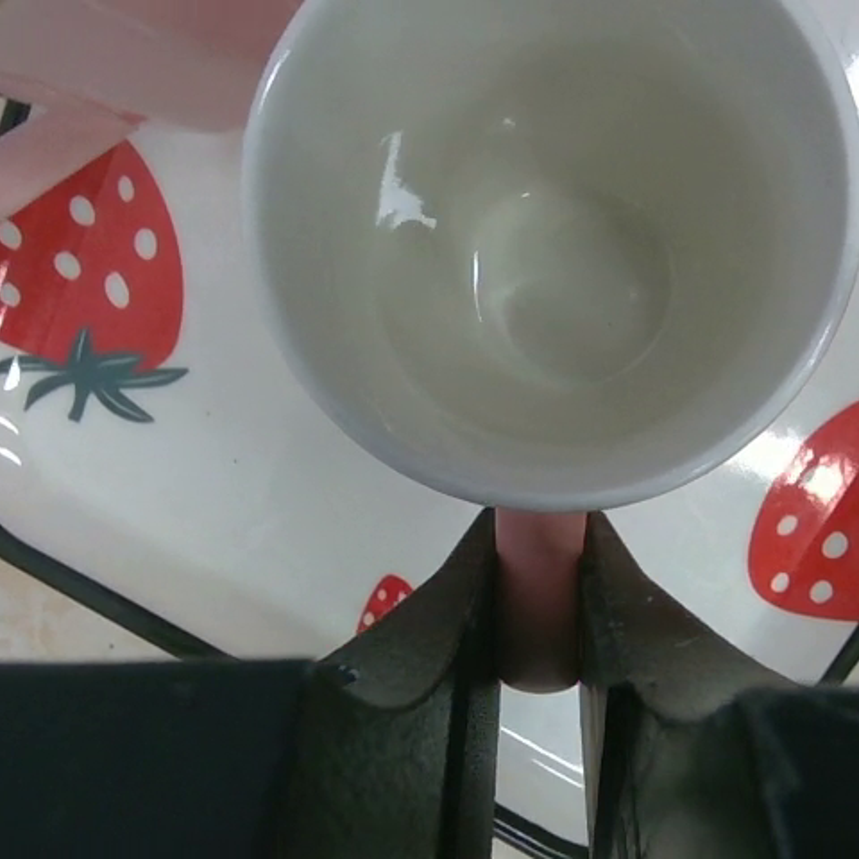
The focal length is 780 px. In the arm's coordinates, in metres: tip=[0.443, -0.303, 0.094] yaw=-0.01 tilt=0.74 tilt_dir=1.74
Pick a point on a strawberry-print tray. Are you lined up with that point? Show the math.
Strawberry-print tray: pixel (142, 464)
Spot straight below the gripper: (582, 463)
Offset right in the picture: about -0.132 m
Offset up in the picture: about -0.003 m
Picture right, in the arm's axes = (cos(yaw), sin(yaw)) = (cos(-0.01), sin(-0.01)) = (1.000, -0.010)
Picture up, in the arm's axes = (-sin(yaw), cos(yaw)) = (0.010, 1.000)
Move = offset right * picture right + offset up * picture up = -0.132 * (1.000, -0.010) + (-0.003) * (0.010, 1.000) = (-0.132, -0.002) m
Target = tip + move = (0.443, -0.303) + (-0.132, -0.002) = (0.311, -0.305) m
Length of the move = sqrt((-0.132)^2 + (-0.002)^2) = 0.132 m
Lined up (within 0.02 m)? 0.132 >= 0.02, so no
